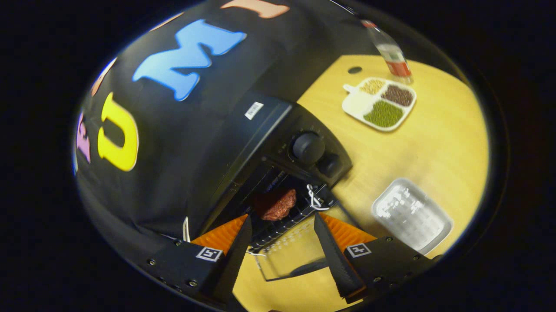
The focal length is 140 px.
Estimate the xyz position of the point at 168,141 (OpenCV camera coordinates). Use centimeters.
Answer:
(-37.4, -6.9, 36.0)

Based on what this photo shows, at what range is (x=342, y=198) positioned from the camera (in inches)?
9.42

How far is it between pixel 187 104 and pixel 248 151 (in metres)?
0.376

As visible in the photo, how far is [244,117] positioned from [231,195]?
132 millimetres

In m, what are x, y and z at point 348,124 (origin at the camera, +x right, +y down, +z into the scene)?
(0.161, -0.090, 0.285)

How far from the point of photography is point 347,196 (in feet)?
0.764

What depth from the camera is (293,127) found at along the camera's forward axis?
137 millimetres

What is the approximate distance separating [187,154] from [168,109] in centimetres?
19.2

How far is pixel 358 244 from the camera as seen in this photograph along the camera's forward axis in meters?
0.065

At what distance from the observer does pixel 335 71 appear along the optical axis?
0.379 metres

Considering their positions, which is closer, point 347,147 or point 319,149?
point 319,149

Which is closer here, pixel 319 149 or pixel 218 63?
pixel 319 149

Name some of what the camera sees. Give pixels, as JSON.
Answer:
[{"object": "wire rack", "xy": [278, 225]}, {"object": "wooden table", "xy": [434, 143]}, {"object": "bottle", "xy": [391, 54]}]

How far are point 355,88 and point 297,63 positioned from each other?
0.768 ft

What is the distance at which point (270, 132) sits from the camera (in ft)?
0.430

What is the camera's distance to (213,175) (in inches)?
7.85

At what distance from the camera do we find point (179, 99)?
1.051ft

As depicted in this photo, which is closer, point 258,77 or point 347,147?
point 347,147
